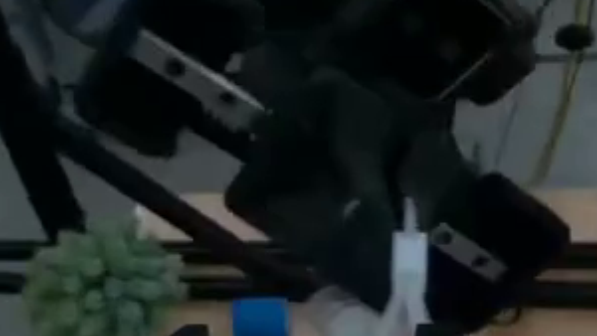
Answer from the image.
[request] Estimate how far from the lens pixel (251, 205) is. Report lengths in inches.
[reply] roughly 8.4 inches
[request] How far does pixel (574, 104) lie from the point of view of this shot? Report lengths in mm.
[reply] roughly 2340 millimetres
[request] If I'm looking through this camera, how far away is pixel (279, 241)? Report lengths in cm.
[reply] roughly 21.1 centimetres
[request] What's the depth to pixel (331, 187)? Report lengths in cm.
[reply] roughly 21.2 centimetres
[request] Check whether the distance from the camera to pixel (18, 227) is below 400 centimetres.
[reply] yes
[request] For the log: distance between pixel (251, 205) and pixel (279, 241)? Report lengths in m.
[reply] roughly 0.015 metres
